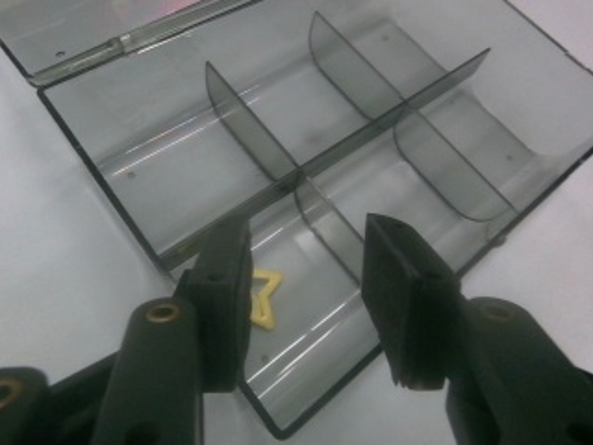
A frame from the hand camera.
<question>Give the depth of point (91, 406) relative to the camera. In cm, please. No need to be exact.</question>
<answer>Approximately 6 centimetres.</answer>
<question>Which of point (277, 256) and point (104, 401) is at the front, depth-wise?</question>
<answer>Point (104, 401), it seems.</answer>
<question>I'm trying to figure out if point (236, 279) or the small yellow star located at (265, 306) is closer to the camera. Which?</question>
<answer>The closer one is point (236, 279).</answer>
<question>If you measured from the camera, how much farther would point (479, 104) be than point (123, 119)? In cm, please. No need to be exact.</question>
<answer>Roughly 5 centimetres.</answer>
<question>Give me the depth of point (258, 336). In cm, please. No need to be exact.</question>
<answer>It's 14 centimetres away.</answer>
<question>Give the 3D distance separating the small yellow star located at (265, 306) and point (236, 279). In cm, please. No need to be exact.</question>
<answer>Straight line: 7 centimetres.</answer>
